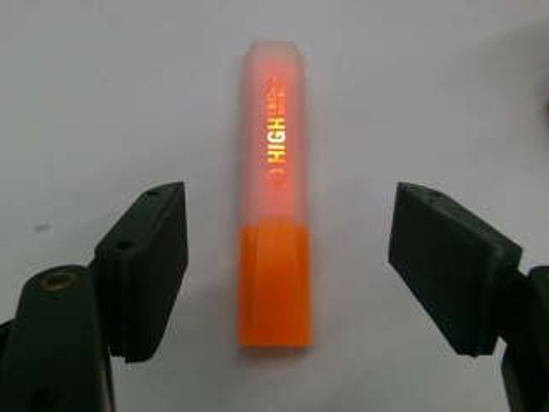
Any idea how wide the orange highlighter at <275, 299> is? Answer: The width of the orange highlighter at <275, 299> is 0.023 m.
What's the camera's distance to the orange highlighter at <275, 299>? Answer: The orange highlighter at <275, 299> is at a depth of 0.121 m.
